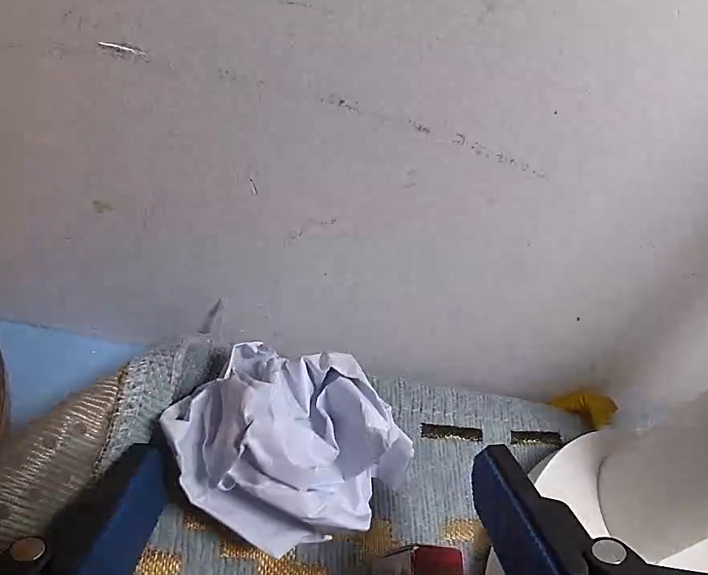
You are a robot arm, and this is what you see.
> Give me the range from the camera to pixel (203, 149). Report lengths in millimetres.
About 103 mm.
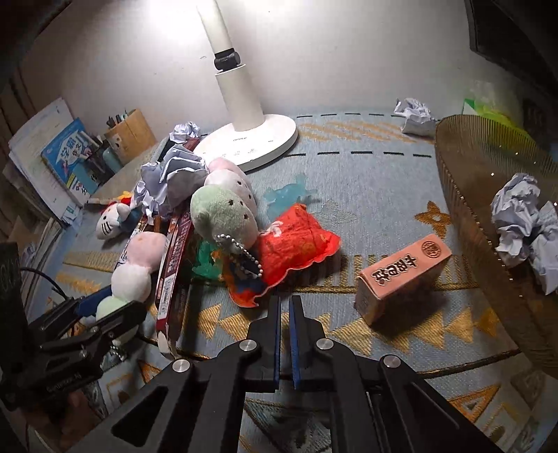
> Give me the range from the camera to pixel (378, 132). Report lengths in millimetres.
About 244 mm.
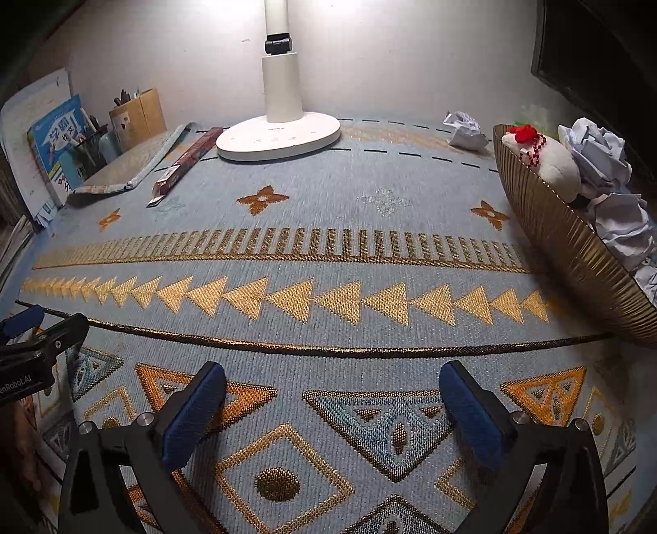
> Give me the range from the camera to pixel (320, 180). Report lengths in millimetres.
About 209 mm.
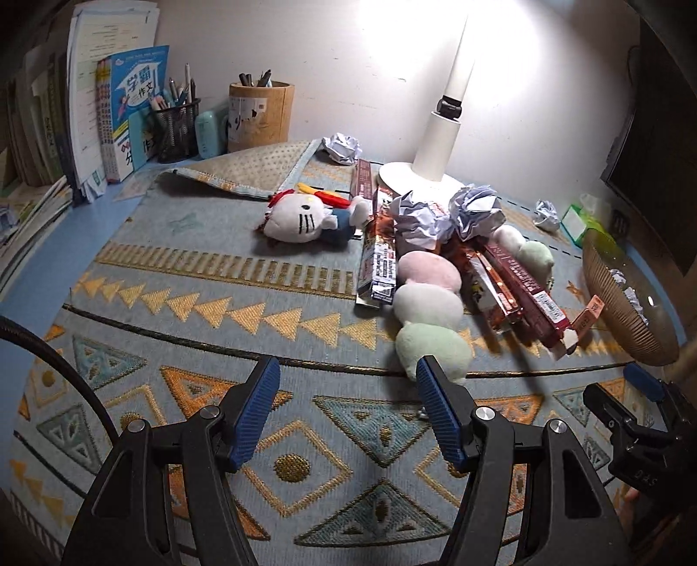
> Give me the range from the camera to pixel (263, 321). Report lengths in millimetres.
About 176 mm.
